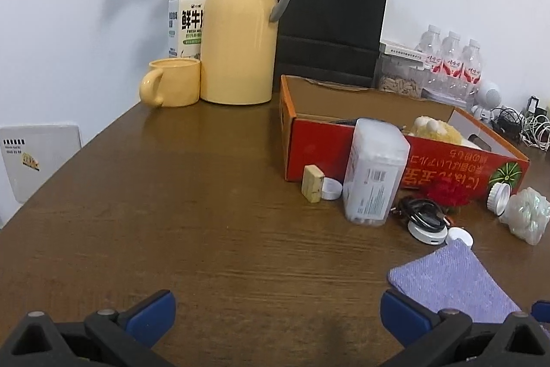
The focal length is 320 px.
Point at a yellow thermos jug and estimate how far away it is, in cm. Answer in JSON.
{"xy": [243, 11], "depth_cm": 46.1}
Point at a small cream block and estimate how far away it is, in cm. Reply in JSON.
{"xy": [312, 178], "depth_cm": 30.4}
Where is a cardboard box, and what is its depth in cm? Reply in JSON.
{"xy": [312, 106], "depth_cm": 52.0}
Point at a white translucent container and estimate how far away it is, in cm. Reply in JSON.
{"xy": [379, 151], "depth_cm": 25.2}
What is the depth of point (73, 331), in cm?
8.0
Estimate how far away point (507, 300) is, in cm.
22.0
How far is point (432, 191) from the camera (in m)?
0.317
